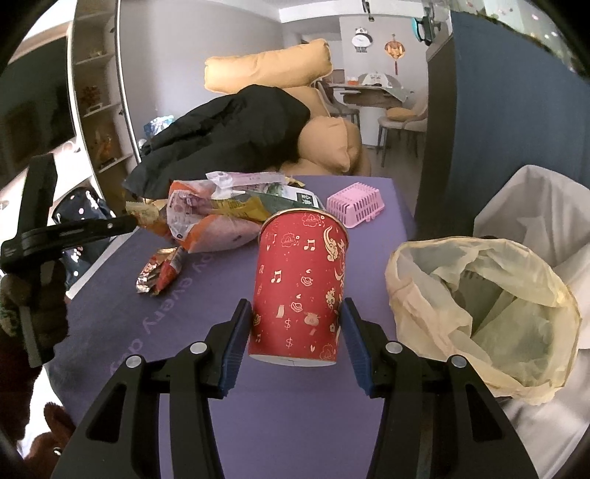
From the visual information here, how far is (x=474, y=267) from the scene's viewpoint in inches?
9.10

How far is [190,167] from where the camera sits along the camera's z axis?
1.688 ft

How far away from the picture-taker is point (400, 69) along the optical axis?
2.654m

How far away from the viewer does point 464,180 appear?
1.102 ft

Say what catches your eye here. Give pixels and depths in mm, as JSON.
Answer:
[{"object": "foil wrapper", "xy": [162, 271], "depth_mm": 253}, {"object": "purple worktop", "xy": [295, 405], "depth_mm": 141}, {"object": "yellowish trash bag", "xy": [483, 306], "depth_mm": 247}, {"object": "red paper cup", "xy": [301, 286], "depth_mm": 113}]

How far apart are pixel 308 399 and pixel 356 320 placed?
9.5cm

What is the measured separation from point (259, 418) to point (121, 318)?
224mm

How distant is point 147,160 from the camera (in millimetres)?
554

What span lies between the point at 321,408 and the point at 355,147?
55.6 centimetres

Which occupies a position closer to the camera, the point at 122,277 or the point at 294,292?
the point at 294,292

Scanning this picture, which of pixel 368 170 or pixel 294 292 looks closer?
pixel 294 292

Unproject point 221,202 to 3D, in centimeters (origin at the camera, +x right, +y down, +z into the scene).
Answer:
(-9.1, -5.6, 26.7)

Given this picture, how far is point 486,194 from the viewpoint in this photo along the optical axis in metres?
0.325

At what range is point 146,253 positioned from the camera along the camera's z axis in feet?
1.121

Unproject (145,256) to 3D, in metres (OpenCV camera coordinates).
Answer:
(-0.261, 0.015, 0.334)

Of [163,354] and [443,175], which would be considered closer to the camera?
[163,354]

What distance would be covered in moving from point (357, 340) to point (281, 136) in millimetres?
664

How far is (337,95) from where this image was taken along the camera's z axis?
2458mm
